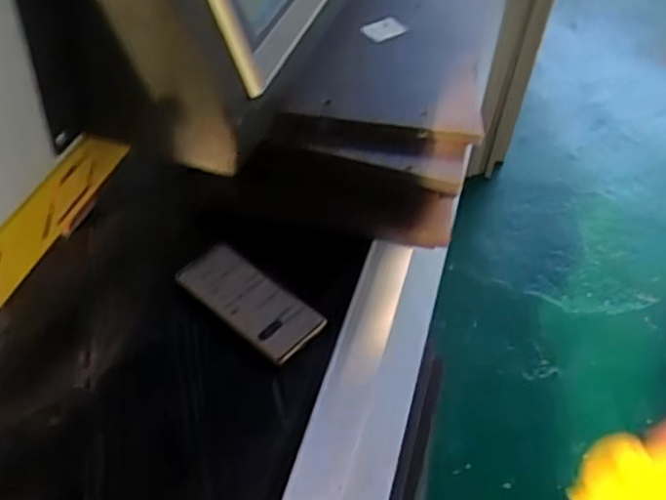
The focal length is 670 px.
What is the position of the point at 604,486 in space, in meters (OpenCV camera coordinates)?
(0.152, 0.133, 0.373)

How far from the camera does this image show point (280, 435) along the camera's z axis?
668 mm

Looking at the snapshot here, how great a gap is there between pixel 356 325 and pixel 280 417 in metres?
0.151

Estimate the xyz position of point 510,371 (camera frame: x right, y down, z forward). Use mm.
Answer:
(474, 324, 1778)

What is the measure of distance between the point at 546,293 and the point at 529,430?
1.620 ft

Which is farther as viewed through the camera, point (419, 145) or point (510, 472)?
point (510, 472)

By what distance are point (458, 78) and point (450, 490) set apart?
0.937 meters

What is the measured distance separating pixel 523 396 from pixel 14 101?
1.579 m

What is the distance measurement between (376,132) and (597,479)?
51.7cm

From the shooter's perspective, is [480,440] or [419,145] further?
[480,440]

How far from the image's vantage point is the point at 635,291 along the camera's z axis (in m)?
2.047

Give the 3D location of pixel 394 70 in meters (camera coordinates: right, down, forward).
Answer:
(0.100, -0.292, 1.086)

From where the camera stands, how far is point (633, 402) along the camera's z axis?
1.784 meters

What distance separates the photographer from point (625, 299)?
2.024m

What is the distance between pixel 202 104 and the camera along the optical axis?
0.421 metres

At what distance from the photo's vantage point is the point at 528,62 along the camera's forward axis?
2.019 meters

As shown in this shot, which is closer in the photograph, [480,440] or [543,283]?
[480,440]

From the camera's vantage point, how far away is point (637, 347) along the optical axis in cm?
186.1

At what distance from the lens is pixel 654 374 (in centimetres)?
182.2

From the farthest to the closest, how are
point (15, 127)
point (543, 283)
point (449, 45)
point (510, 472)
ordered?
point (543, 283) → point (510, 472) → point (449, 45) → point (15, 127)

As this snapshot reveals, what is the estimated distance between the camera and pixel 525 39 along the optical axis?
6.167ft

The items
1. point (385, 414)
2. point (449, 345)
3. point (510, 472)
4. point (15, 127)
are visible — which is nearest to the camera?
point (15, 127)

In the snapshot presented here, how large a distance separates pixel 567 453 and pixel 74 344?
1359 millimetres
